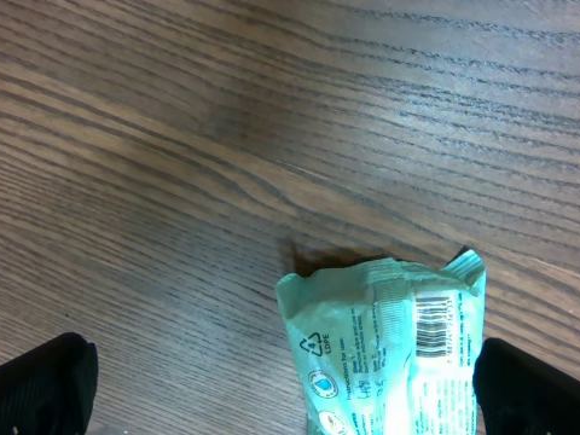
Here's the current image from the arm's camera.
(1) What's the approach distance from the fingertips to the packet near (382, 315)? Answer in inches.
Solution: 2.0
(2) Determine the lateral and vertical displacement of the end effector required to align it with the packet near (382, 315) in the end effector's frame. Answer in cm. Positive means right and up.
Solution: (4.1, -2.9)
